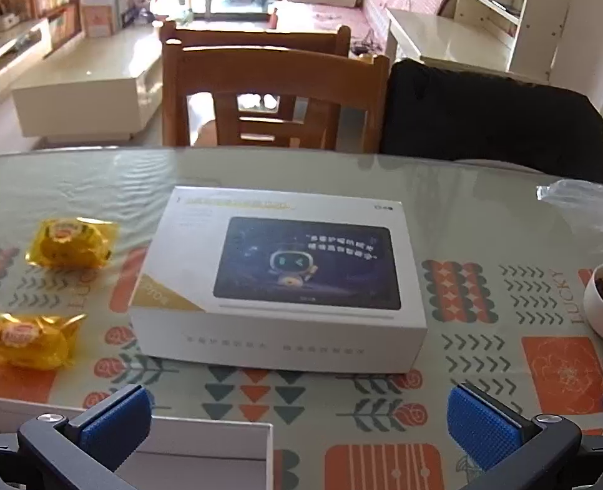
Does pixel (123, 156) or pixel (539, 305) sit farther from the camera?
(A) pixel (123, 156)
(B) pixel (539, 305)
Answer: (A)
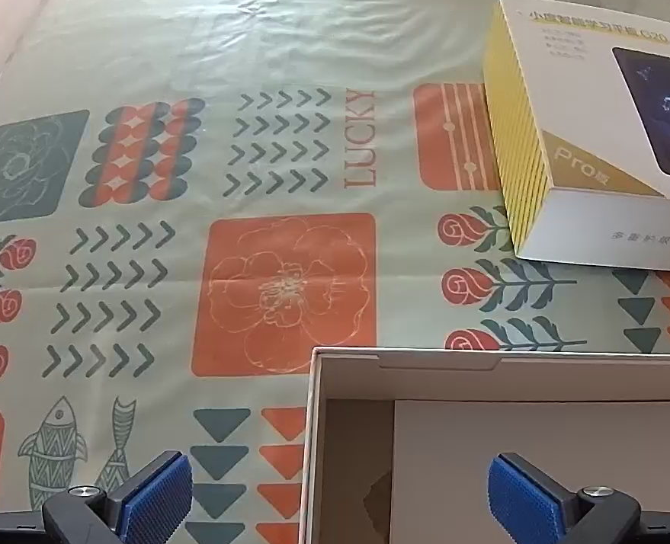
Does pixel (28, 476) or pixel (11, 315) sit farther from the camera?
(A) pixel (28, 476)
(B) pixel (11, 315)
Answer: (B)
